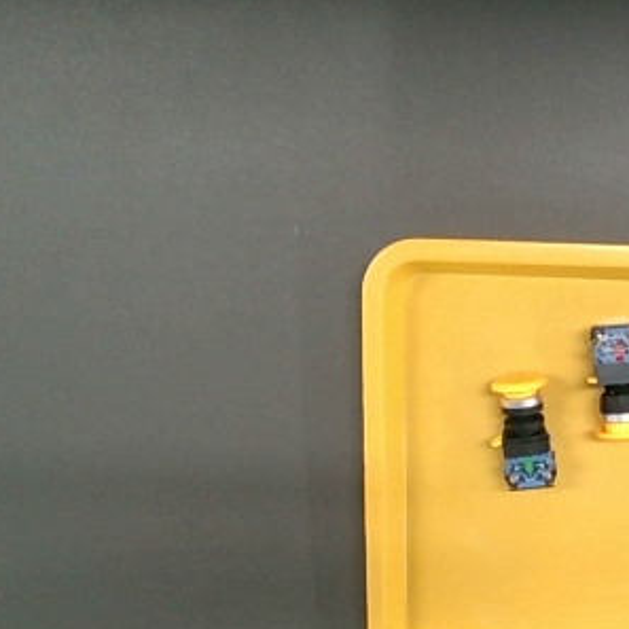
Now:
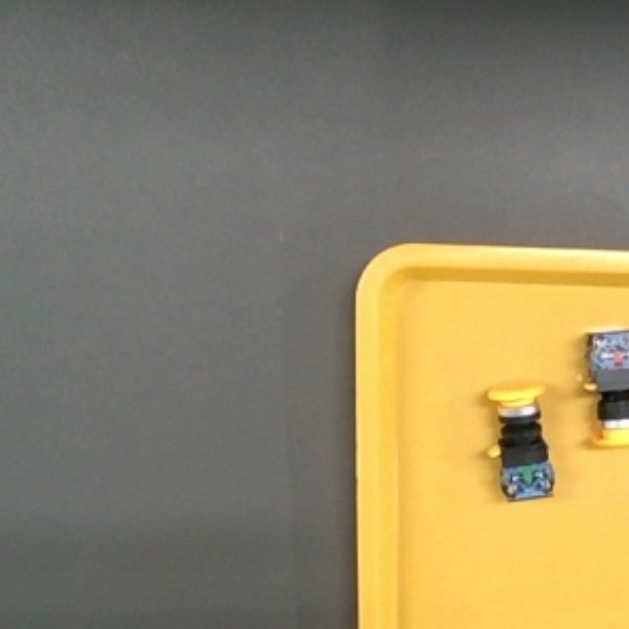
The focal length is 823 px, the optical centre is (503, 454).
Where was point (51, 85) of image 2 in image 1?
[84, 87]
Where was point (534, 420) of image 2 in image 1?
[537, 412]
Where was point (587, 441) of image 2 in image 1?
[591, 433]
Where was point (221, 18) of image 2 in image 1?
[238, 18]
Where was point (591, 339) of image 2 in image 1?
[594, 333]
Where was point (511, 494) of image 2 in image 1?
[513, 483]
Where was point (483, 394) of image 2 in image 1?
[487, 386]
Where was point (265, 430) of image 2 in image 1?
[282, 415]
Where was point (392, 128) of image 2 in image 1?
[401, 122]
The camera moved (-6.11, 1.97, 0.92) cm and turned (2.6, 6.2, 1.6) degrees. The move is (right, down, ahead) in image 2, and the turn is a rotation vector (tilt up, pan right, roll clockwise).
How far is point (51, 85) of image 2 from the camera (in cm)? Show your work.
Same point in image 1: (84, 87)
Lens distortion: small
Corrected for the turn = (84, 87) rotated by (-2.6, -6.2, -1.6) degrees = (-36, 123)
Disparity in x = -36 - 51 = -87 px
Pixels from centre = -36 - 503 = -539 px
Depth = (focal length * move right - pixels from centre * move ahead) / disparity = (823 * (-6.11) - (-539) * 0.92) / (-87) = (-5028.53 - (-495.88)) / (-87) = -4532.65 / (-87) = 52.1 cm
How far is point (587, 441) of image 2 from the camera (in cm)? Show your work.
Same point in image 1: (591, 433)
Lens distortion: small
Corrected for the turn = (591, 433) rotated by (-2.6, -6.2, -1.6) degrees = (502, 469)
Disparity in x = 502 - 587 = -85 px
Pixels from centre = 502 - 503 = -1 px
Depth = (focal length * move right - pixels from centre * move ahead) / disparity = (823 * (-6.11) - (-1) * 0.92) / (-85) = (-5028.53 - (-0.92)) / (-85) = -5027.61 / (-85) = 59.1 cm
